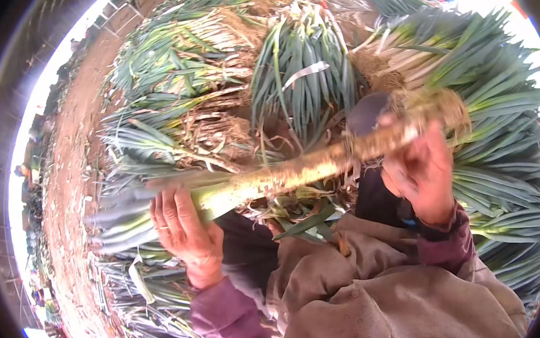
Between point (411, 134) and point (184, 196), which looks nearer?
point (411, 134)

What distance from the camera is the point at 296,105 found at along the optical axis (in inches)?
32.15

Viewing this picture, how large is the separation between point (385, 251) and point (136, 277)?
3.177 feet

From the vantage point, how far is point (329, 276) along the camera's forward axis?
0.948 feet

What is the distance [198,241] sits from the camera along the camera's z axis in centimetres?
20.3

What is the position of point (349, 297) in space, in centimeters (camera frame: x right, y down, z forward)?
(11.0, 17.9, 21.1)

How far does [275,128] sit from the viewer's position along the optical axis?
0.84 m

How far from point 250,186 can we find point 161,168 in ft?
2.70

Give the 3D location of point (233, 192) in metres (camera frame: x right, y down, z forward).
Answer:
(-0.039, 0.024, 0.201)

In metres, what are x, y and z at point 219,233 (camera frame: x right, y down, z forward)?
(-0.068, 0.086, 0.243)

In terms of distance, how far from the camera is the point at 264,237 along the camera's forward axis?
1.615 feet

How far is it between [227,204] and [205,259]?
8.5 cm

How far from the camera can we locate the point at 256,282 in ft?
1.22

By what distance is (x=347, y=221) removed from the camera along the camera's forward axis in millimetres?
413

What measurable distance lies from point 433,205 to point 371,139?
12.1 centimetres

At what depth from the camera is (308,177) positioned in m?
0.18

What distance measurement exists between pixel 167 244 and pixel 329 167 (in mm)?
215

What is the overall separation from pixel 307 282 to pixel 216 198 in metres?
0.23

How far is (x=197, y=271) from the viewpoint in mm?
237
